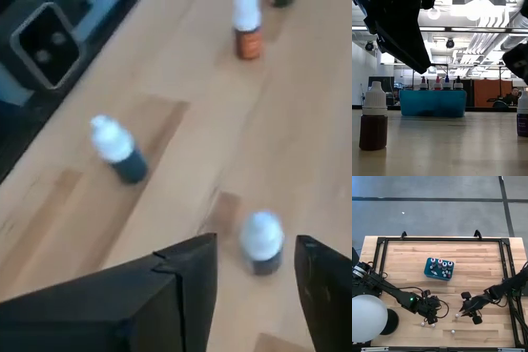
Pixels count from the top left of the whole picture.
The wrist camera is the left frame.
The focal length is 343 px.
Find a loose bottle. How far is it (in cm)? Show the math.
Location: (261, 241)
Opposite edges: (240, 243), (283, 243)
Span in the image = 283 - 240 = 43 px
Real span ≈ 1.9 cm
Distance = focal length * real span / span in the image = 343 * 1.9 / 43 = 15.2 cm
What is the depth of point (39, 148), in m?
0.230
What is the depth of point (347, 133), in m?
0.205
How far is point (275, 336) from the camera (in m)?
0.156
